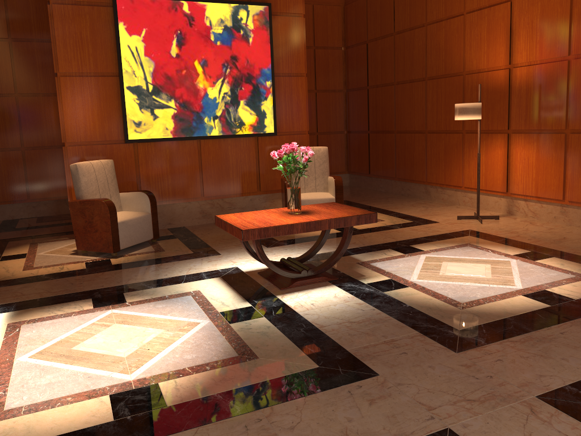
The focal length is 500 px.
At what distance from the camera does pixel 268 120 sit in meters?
6.83

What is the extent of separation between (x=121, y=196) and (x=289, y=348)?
3.59 m

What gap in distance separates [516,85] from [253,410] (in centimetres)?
541

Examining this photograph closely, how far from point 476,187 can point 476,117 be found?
140 centimetres

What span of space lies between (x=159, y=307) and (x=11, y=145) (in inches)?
210

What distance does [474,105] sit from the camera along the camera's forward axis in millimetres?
5832

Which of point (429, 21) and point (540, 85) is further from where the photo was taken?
point (429, 21)

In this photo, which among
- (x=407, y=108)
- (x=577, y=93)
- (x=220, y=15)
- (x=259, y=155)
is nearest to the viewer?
(x=577, y=93)

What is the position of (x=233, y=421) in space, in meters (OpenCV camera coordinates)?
(-0.25, 0.98, 2.21)

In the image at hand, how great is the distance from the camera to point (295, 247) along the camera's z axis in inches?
207

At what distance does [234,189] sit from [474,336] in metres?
4.36

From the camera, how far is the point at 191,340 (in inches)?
121

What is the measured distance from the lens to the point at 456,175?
7.27m

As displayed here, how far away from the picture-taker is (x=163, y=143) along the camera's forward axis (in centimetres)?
635

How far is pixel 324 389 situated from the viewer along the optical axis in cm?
244

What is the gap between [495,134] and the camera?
21.5 ft

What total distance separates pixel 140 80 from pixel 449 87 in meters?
4.25

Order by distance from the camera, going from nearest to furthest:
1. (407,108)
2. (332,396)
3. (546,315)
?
1. (332,396)
2. (546,315)
3. (407,108)

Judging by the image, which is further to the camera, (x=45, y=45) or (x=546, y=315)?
(x=45, y=45)

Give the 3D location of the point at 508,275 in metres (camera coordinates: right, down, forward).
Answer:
(1.76, 0.62, 4.07)

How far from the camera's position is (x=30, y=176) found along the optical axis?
7724 mm

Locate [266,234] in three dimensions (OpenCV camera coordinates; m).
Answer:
(-0.18, 0.27, 3.72)

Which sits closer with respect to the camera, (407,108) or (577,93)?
(577,93)
